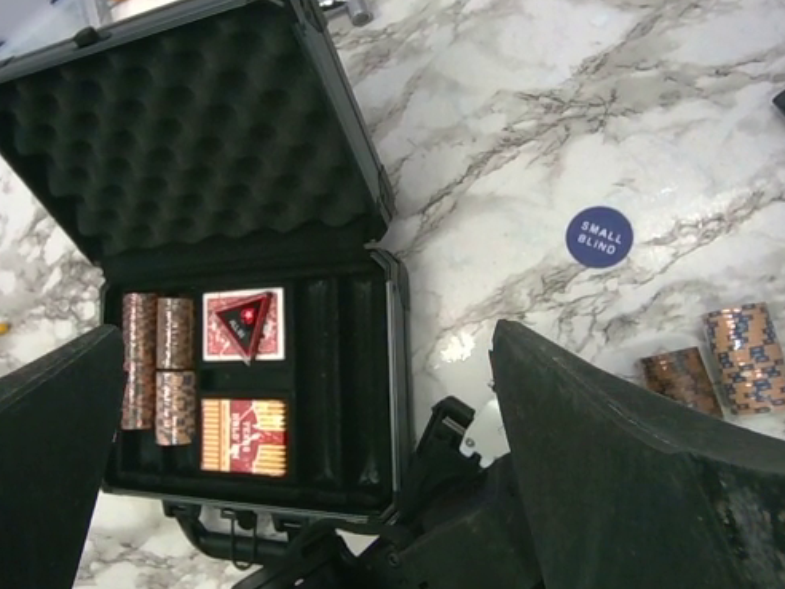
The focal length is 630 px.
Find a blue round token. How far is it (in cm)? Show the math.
Pixel: (599, 238)
Opposite edges: (567, 237), (632, 237)
Span in pixels = 632 − 567 = 65 px
Physical span ≈ 4.7 cm
Distance from the camera = focal length × physical span ÷ span in pixels = 630 × 4.7 ÷ 65 = 45.6 cm
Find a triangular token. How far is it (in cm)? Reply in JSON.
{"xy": [243, 318], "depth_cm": 58.2}
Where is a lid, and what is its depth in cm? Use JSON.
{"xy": [197, 122], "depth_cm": 48.7}
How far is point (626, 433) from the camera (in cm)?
8.2
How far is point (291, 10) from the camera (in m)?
0.389
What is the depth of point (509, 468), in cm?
27.5
